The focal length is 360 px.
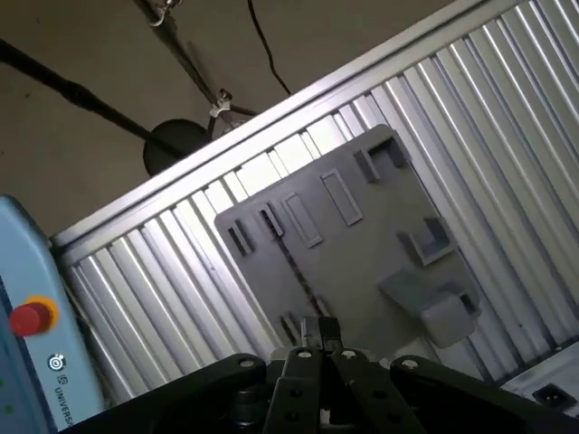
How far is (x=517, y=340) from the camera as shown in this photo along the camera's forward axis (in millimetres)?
381

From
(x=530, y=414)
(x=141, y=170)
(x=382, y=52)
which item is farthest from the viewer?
(x=141, y=170)

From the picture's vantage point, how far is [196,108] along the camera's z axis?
3.820ft

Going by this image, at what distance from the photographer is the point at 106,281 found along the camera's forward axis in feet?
1.237

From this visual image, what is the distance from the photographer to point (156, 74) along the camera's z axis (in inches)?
45.81

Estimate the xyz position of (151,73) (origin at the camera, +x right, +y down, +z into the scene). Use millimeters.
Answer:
(-454, -483, 1164)

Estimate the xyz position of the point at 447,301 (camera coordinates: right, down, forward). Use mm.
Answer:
(105, 54, 236)

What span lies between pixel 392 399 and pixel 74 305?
15.28 inches

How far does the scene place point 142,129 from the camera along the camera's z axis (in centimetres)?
88.3

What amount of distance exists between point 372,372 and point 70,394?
0.360m

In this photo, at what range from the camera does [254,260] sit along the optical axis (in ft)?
1.213

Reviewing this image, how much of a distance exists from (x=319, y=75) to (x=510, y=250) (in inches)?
36.92

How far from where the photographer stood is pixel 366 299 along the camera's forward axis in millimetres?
373

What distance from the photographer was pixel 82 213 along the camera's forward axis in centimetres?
115.8

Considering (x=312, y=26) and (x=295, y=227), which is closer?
(x=295, y=227)

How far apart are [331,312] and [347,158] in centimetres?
16.0

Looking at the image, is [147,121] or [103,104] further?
[147,121]

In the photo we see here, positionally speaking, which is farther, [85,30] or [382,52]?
[85,30]

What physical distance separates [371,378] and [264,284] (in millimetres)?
280

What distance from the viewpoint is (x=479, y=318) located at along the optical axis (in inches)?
14.98

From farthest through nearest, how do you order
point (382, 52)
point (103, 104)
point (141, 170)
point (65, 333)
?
point (141, 170) > point (103, 104) > point (382, 52) > point (65, 333)

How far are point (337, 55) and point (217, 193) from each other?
0.960 metres

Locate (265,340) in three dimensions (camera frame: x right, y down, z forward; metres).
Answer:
(-0.026, 0.127, 0.379)
